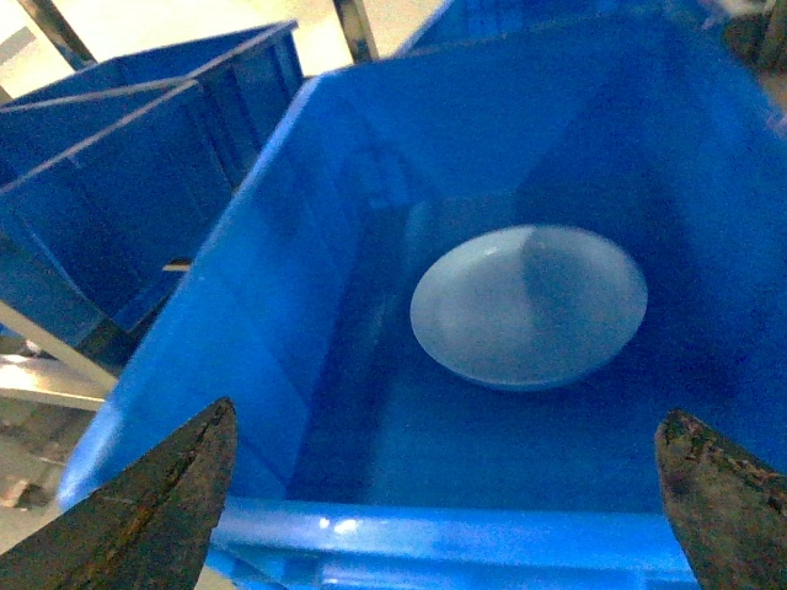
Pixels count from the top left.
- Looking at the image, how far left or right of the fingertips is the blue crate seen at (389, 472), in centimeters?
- 2 cm to the left
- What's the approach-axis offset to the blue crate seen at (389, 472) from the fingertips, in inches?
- 7 in
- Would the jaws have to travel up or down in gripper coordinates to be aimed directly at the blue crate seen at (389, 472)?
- down
